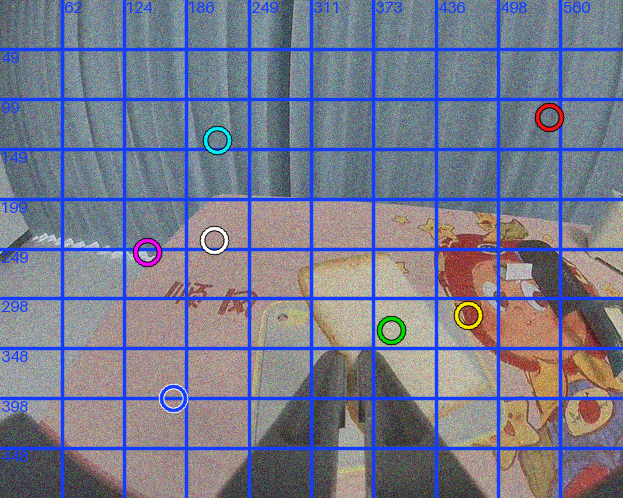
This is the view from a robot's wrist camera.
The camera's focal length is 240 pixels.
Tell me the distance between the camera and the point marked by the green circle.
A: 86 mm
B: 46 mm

A

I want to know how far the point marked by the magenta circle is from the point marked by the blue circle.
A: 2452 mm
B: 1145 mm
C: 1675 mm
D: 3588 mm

C

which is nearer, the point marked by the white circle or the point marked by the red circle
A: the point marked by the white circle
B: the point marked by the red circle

A

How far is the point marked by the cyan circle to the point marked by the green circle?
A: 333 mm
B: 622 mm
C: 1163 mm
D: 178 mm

C

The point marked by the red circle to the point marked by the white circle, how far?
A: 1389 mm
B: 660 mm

A

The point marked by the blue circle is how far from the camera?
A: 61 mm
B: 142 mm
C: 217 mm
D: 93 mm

C

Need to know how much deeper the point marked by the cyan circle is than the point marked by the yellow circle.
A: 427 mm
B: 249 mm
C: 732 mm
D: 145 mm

C

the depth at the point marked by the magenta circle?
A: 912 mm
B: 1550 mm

B

